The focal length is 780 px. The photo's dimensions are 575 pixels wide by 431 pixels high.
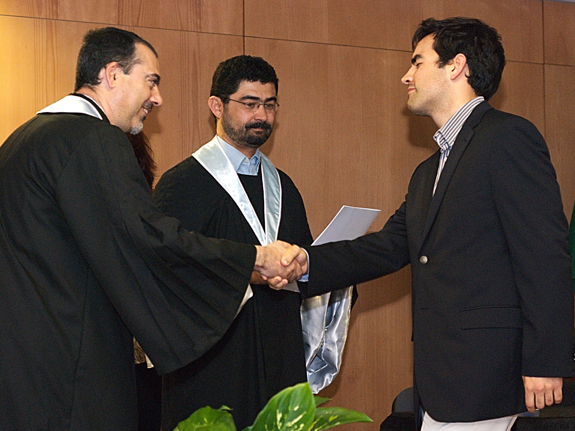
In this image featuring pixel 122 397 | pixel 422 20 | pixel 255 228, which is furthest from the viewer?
pixel 422 20

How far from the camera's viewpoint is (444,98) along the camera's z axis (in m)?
2.68

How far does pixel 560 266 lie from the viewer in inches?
86.0

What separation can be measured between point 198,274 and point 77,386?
440mm

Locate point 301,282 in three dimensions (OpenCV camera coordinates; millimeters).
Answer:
(52, 257, 2983)

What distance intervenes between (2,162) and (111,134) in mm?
314

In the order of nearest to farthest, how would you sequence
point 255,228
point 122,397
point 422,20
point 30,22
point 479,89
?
point 122,397 < point 479,89 < point 255,228 < point 30,22 < point 422,20

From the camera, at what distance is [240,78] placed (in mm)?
3488

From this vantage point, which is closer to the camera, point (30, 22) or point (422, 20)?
point (30, 22)

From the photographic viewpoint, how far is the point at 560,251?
219 cm

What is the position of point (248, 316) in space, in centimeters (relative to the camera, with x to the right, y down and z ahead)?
(-16, 41, 318)

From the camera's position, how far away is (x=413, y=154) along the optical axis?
4.74m

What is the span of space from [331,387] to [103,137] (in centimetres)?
277

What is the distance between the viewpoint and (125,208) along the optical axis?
2069mm

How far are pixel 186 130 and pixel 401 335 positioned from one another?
1764 millimetres

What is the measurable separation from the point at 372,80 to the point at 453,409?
273cm

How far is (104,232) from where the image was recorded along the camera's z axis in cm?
205

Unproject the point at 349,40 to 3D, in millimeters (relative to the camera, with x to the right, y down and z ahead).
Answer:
(365, -1026, 4581)

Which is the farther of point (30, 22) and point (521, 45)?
point (521, 45)

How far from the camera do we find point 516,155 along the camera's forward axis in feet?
7.53

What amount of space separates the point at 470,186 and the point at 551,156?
2.90m

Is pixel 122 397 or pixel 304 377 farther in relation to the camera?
pixel 304 377

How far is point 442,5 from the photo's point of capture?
15.7 ft
